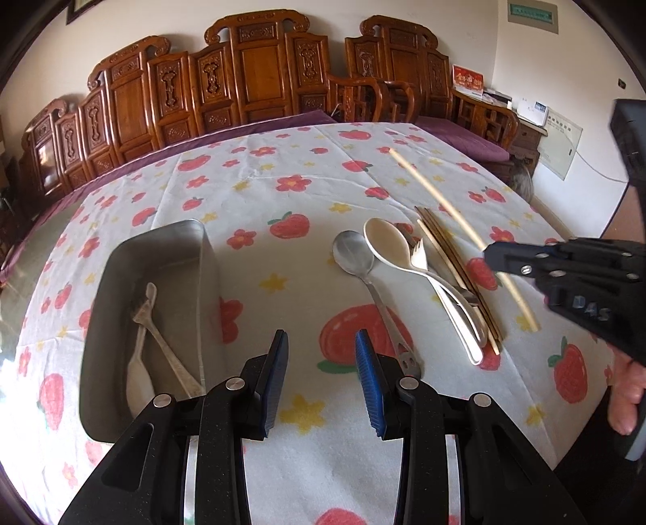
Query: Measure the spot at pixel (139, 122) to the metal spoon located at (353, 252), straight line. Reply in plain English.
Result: The actual distance between the spot at pixel (139, 122) and the metal spoon located at (353, 252) is close to 134.2 cm.
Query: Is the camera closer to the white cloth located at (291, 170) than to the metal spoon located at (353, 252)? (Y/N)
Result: N
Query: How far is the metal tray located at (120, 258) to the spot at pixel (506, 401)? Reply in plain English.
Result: Measured in 3D, the distance from the metal tray located at (120, 258) to the spot at pixel (506, 401) is 40.9 cm.
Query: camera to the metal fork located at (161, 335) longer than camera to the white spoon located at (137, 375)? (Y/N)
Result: Y
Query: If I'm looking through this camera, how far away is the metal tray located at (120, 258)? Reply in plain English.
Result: Measured from the camera, the metal tray located at (120, 258) is 20.7 cm away.
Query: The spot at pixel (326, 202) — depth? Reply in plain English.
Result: The image puts the spot at pixel (326, 202) at a depth of 33.0 cm.
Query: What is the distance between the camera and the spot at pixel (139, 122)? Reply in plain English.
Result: The camera is separated from the spot at pixel (139, 122) by 81.6 cm.
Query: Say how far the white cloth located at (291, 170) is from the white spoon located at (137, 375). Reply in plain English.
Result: The white spoon located at (137, 375) lies at a distance from the white cloth located at (291, 170) of about 37.8 cm.
